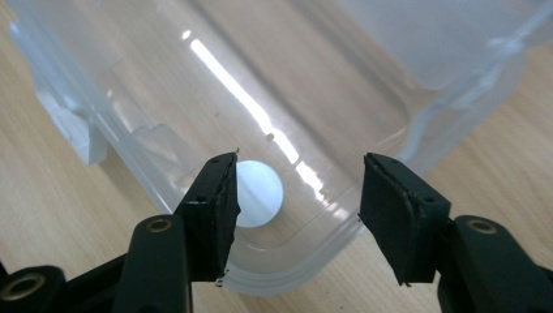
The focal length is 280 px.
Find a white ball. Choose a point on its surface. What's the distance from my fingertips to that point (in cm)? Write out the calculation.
Where the fingertips would meet: at (298, 178), depth ≈ 11.2 cm
White ball: at (258, 194), depth ≈ 22.1 cm
Forward = object depth − fingertip depth = 22.1 − 11.2 = 10.9 cm
Right of the fingertips ≈ -2.2 cm
Down from the fingertips ≈ 2.1 cm
Distance = √(forward² + right² + down²) = √(10.9² + (-2.2)² + 2.1²) = 11.3 cm
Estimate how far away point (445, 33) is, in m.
0.250
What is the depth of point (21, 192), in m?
0.222
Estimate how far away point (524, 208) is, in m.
0.220
